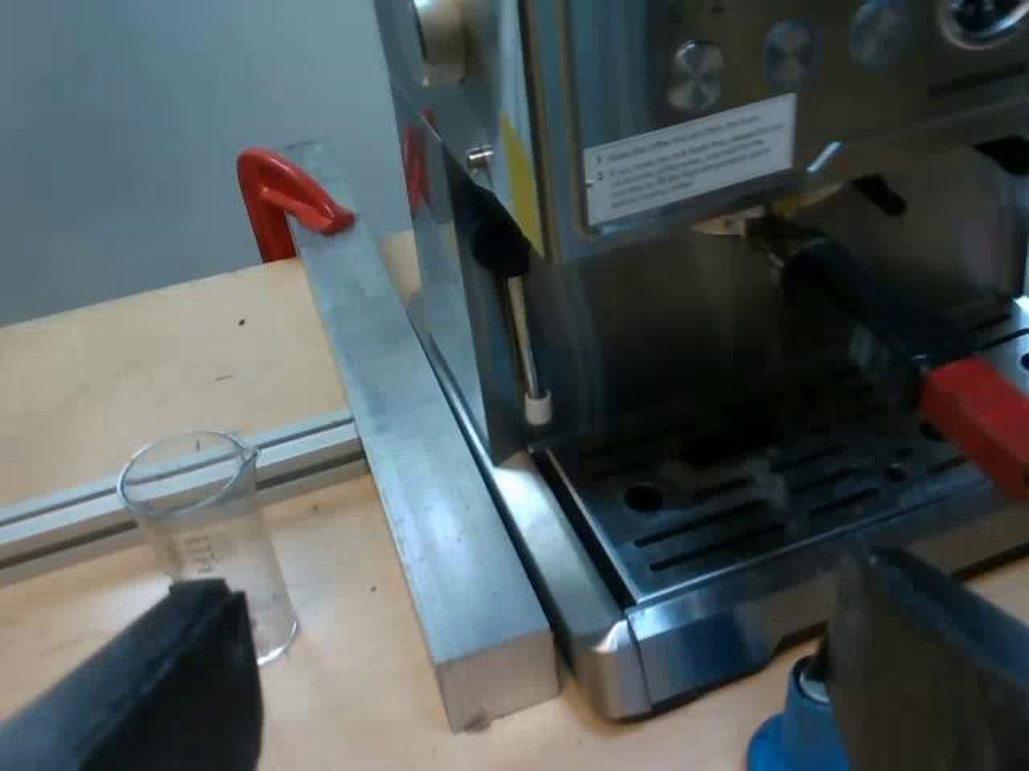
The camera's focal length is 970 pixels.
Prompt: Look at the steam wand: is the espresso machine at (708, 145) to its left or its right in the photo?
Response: right

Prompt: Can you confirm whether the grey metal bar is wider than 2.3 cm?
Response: Yes

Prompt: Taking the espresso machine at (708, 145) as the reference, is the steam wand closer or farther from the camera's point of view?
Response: farther

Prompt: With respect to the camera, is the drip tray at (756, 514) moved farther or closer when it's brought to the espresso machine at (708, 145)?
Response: closer

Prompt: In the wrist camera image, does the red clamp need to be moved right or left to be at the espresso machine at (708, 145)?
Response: right

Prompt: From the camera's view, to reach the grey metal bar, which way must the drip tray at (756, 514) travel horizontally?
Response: left

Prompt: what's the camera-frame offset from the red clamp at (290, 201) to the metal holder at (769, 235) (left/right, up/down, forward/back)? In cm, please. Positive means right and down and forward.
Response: 26.5, 9.4, -38.6

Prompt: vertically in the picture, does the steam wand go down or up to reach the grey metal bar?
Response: down

